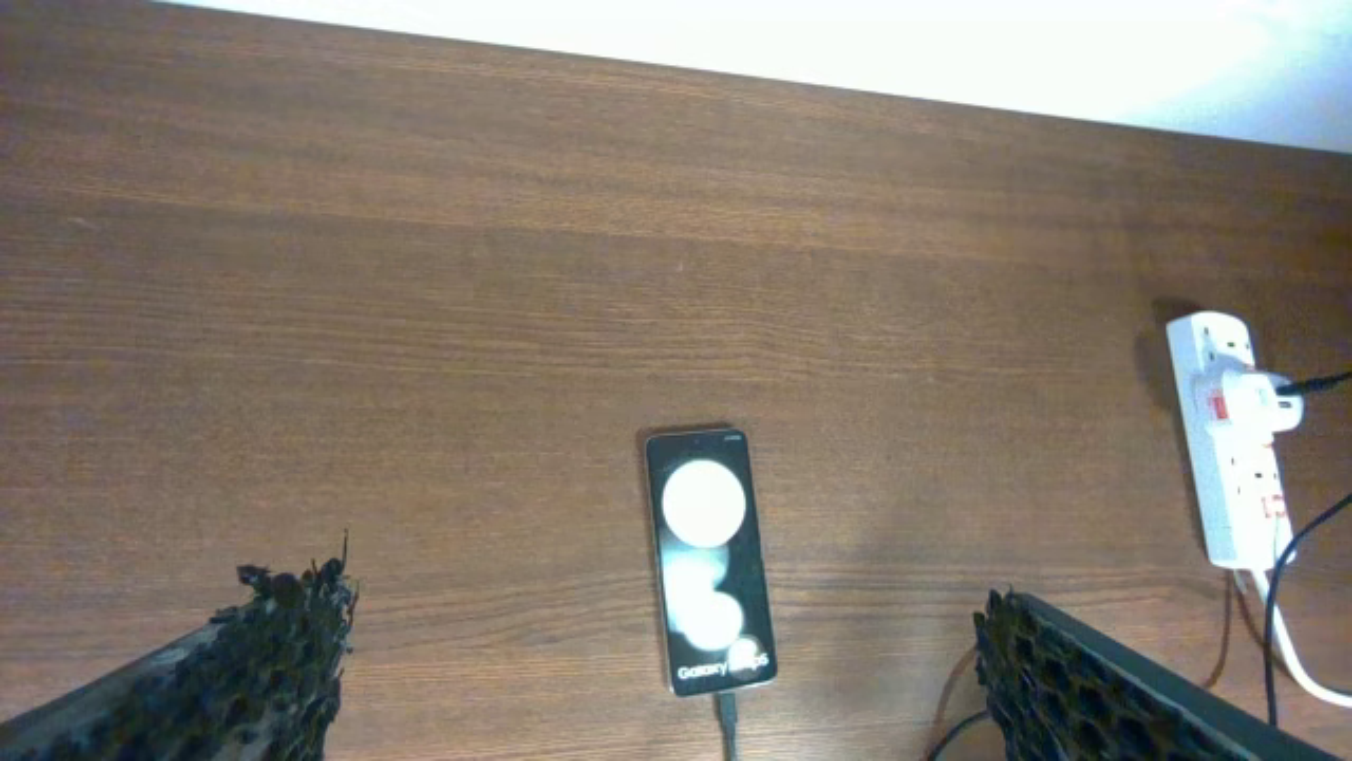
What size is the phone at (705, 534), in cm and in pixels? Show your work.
True size ≈ 16.6 cm
Opposite edges: (693, 432), (725, 690)
Apparent size = √((725 − 693)² + (690 − 432)²) = 260 px
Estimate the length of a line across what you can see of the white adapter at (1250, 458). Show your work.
True size ≈ 20.3 cm
Opposite edges: (1224, 316), (1271, 565)
Apparent size = √((1271 − 1224)² + (565 − 316)²) = 253 px
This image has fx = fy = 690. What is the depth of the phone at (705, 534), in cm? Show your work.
Distance = focal length × true size / apparent size = 690 × 16.6 / 260 = 44.1 cm
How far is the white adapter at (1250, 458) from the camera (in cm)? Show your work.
Distance = focal length × true size / apparent size = 690 × 20.3 / 253 = 55.4 cm
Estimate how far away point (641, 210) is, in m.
0.51
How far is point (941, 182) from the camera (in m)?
0.57
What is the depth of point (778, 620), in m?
0.46
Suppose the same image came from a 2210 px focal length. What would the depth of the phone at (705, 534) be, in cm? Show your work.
Distance = focal length × true size / apparent size = 2210 × 16.6 / 260 = 141.1 cm
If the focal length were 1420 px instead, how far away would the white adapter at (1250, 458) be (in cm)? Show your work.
Distance = focal length × true size / apparent size = 1420 × 20.3 / 253 = 113.9 cm
